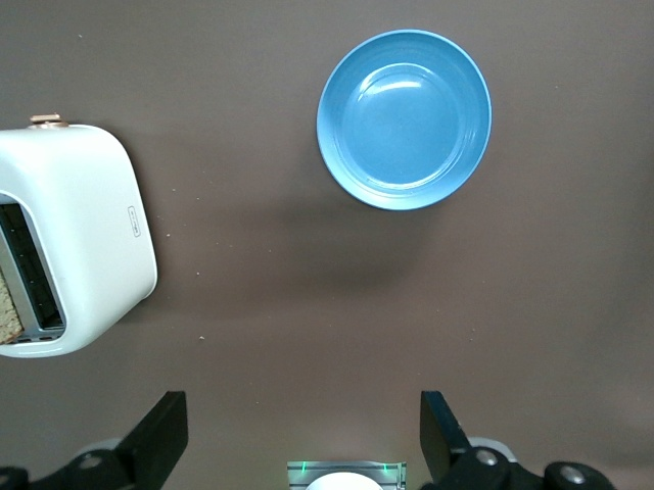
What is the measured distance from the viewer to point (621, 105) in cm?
46.1

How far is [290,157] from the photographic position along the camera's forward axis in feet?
1.61

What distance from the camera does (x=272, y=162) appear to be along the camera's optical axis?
494 millimetres

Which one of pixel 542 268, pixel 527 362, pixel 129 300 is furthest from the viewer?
pixel 527 362

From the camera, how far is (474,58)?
45.0 centimetres

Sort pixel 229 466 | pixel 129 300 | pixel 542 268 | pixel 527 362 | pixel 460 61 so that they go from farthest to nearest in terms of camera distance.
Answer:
pixel 229 466
pixel 527 362
pixel 542 268
pixel 129 300
pixel 460 61

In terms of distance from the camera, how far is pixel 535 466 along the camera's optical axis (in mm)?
636

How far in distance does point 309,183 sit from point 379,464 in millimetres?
474

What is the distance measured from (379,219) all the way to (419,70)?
0.596 ft

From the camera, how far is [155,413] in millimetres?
131

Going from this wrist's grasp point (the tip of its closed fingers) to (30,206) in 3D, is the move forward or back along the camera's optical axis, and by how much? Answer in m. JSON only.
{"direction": "forward", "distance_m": 0.186}

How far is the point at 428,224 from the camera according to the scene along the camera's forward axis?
20.24 inches

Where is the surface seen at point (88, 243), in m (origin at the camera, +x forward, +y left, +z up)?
(0.392, 0.241, 0.006)

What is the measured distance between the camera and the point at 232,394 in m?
0.61

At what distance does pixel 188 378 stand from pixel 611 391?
0.64m

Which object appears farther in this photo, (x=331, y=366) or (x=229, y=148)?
(x=331, y=366)

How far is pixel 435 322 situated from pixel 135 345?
441 mm

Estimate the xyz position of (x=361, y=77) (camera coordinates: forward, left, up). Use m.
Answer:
(0.450, -0.035, 0.197)

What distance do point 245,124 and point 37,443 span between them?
0.63 metres

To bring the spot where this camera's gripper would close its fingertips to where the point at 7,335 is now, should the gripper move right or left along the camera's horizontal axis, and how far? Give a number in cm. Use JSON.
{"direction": "left", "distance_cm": 30.0}

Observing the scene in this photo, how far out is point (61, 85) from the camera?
46.9 centimetres

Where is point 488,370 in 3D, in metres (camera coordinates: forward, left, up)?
(0.583, -0.234, -0.179)

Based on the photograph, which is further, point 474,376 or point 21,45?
point 474,376

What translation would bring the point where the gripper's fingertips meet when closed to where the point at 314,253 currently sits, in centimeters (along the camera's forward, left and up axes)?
(36.7, 1.1, 5.6)

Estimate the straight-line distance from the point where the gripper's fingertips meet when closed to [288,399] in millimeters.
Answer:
480

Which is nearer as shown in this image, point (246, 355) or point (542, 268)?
point (542, 268)

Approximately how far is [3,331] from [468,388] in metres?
0.58
